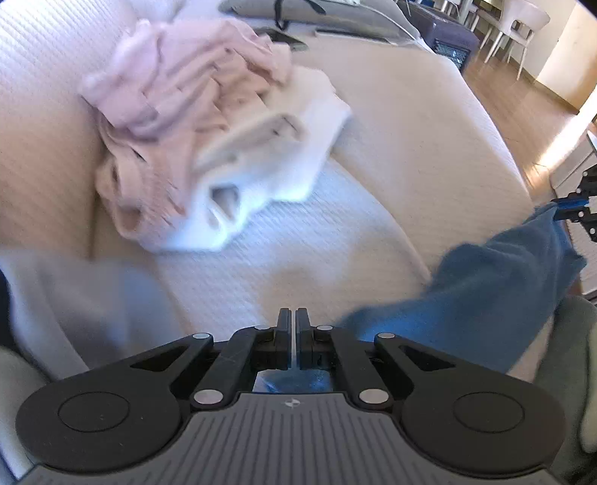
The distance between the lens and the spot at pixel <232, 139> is 0.20 m.
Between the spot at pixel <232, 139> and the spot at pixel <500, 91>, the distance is 2.35 m.
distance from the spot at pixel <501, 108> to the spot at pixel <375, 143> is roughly 1.86 m
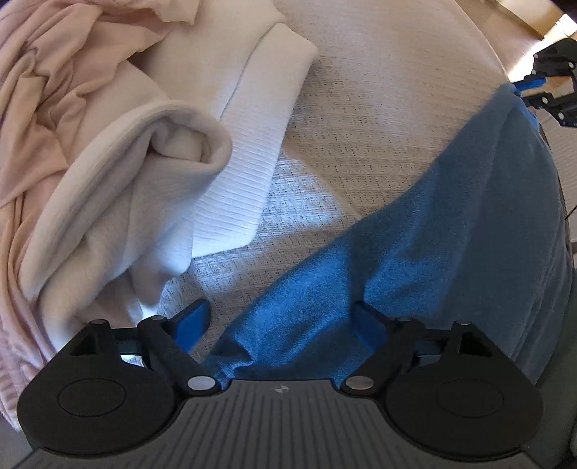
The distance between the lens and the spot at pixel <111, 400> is 0.05 m.
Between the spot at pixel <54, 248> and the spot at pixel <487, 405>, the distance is 0.13 m.
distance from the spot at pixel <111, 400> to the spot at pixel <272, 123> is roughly 0.13 m
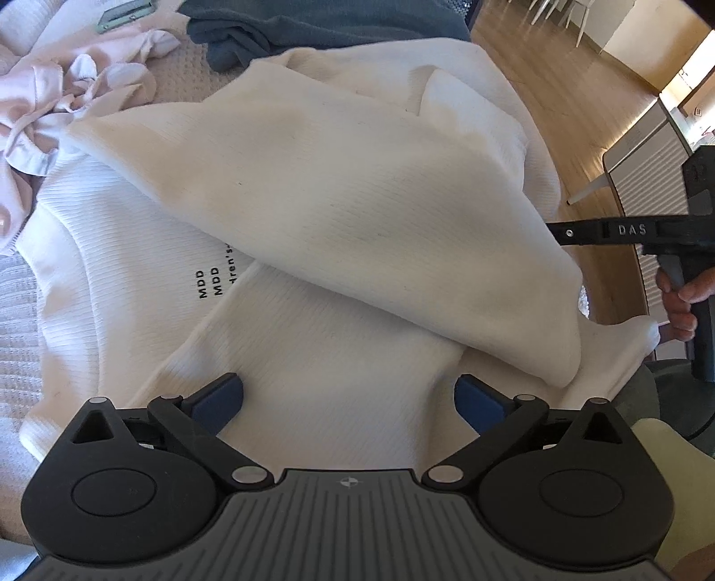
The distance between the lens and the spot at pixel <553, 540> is 0.04 m.
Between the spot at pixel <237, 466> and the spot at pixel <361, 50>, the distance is 0.26 m.
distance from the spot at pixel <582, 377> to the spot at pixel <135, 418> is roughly 0.24 m
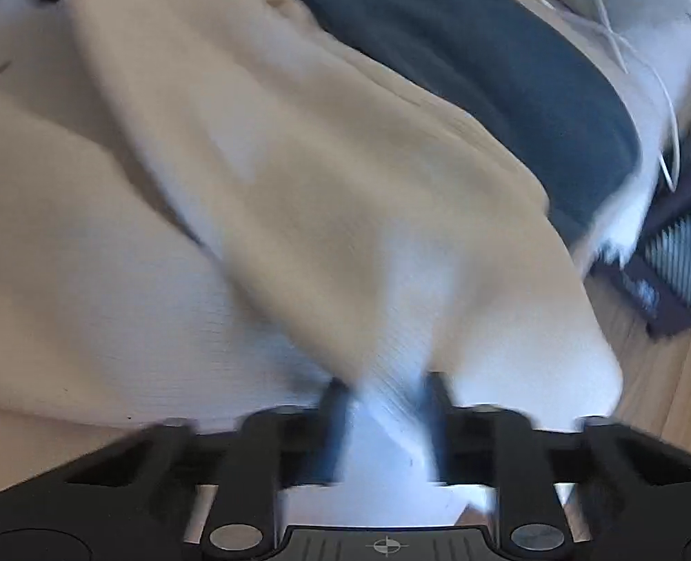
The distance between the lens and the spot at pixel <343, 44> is 0.21 m.
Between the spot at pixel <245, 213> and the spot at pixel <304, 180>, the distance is 0.02 m.
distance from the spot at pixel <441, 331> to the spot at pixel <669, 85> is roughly 0.55 m
